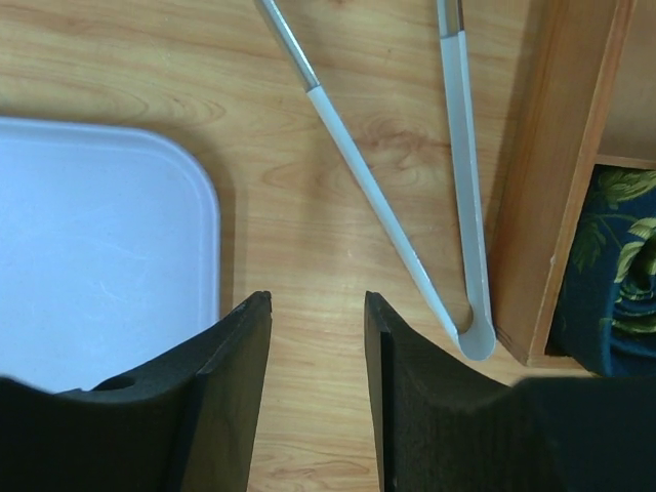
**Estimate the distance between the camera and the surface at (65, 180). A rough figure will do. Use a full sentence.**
The distance from the camera to the surface at (65, 180) comes out to 188 mm.

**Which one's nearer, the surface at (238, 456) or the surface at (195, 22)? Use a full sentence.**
When the surface at (238, 456) and the surface at (195, 22) are compared by distance to the camera, the closer is the surface at (238, 456).

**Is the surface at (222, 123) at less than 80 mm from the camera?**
no

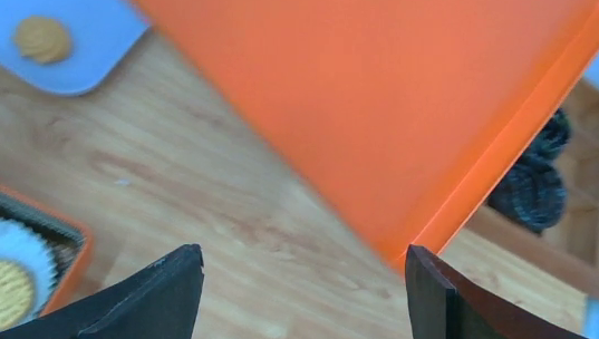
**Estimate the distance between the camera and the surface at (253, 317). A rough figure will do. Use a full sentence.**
The distance from the camera to the surface at (253, 317) comes out to 399 mm.

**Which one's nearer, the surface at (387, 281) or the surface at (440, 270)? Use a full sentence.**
When the surface at (387, 281) and the surface at (440, 270) are compared by distance to the camera, the closer is the surface at (440, 270).

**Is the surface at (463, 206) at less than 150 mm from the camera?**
no

